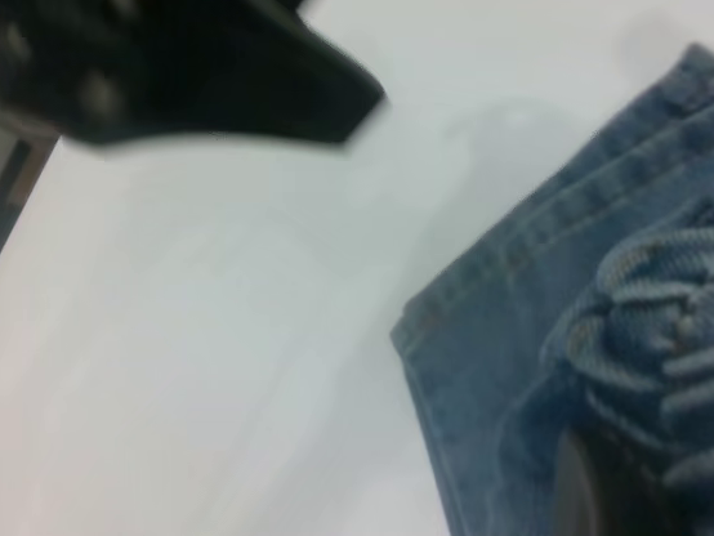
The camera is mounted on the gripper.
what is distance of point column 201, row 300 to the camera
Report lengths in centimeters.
51.0
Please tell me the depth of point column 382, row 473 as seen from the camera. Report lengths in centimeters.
36.5
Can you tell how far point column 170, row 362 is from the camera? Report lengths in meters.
0.506
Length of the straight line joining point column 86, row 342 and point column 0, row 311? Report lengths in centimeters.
17.0
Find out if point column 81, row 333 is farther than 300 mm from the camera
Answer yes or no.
Yes.
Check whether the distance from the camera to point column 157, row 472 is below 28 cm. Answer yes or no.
No.
